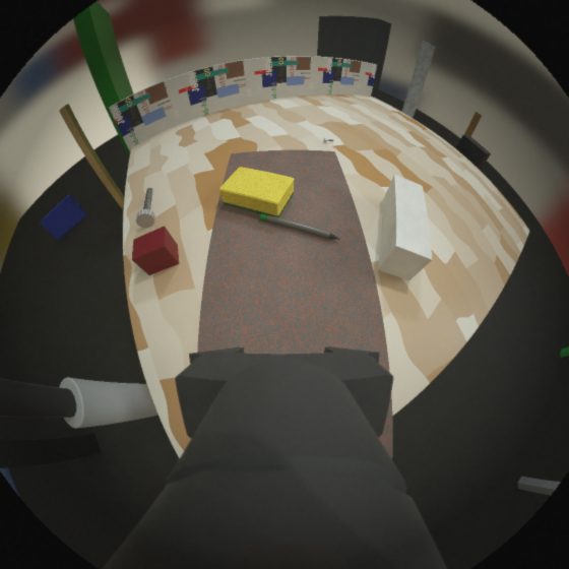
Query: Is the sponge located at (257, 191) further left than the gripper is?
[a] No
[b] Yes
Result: b
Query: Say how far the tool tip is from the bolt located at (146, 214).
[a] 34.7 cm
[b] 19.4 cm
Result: a
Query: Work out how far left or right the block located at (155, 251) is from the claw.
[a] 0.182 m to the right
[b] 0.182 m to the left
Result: b
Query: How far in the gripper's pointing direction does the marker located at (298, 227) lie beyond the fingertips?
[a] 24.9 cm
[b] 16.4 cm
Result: b
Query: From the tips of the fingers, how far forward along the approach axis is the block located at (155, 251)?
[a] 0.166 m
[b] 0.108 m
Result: b
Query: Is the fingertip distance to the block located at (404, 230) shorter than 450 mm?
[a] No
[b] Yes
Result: b
